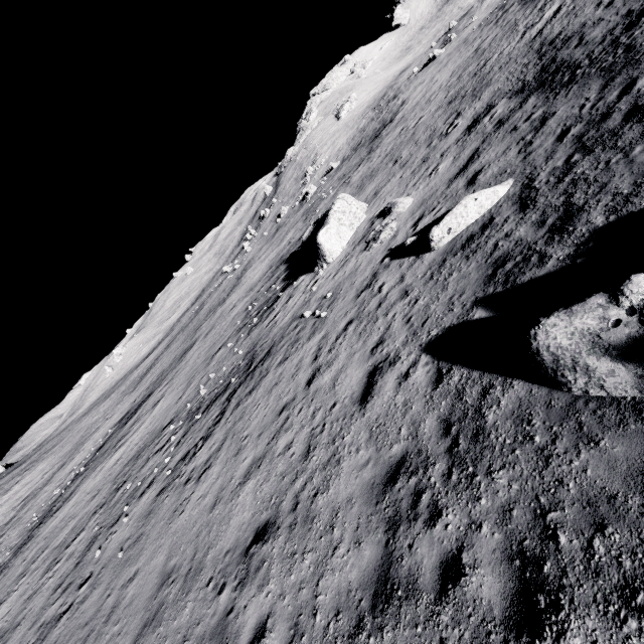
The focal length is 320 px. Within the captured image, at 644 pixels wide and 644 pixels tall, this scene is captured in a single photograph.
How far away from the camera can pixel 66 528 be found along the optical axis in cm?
2039

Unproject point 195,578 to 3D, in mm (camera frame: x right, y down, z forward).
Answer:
(-3340, 6773, 8516)

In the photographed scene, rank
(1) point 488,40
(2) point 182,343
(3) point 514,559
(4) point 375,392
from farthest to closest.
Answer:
(2) point 182,343, (1) point 488,40, (4) point 375,392, (3) point 514,559

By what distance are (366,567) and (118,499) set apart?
17627mm

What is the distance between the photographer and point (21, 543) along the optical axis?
26891mm

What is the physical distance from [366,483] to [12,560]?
3425cm

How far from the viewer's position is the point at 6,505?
44.0m

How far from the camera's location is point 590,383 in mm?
4695

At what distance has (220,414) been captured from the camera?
15430mm

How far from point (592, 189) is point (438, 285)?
4.09m

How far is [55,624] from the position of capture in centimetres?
1241

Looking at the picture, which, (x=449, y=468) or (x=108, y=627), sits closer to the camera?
(x=449, y=468)

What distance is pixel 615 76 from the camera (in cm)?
1028

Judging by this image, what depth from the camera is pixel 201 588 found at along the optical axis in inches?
318

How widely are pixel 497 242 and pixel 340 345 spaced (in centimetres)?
583

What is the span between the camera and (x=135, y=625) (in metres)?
8.98

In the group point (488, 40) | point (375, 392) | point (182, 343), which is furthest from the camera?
point (182, 343)

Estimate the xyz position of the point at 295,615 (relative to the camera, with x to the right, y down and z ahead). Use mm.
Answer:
(-478, 5259, 5773)

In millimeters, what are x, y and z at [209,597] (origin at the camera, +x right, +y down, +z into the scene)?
(-2669, 6547, 7660)

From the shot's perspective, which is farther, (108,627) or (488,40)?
(488,40)

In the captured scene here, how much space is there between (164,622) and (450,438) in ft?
28.6

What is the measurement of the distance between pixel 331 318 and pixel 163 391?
22878mm
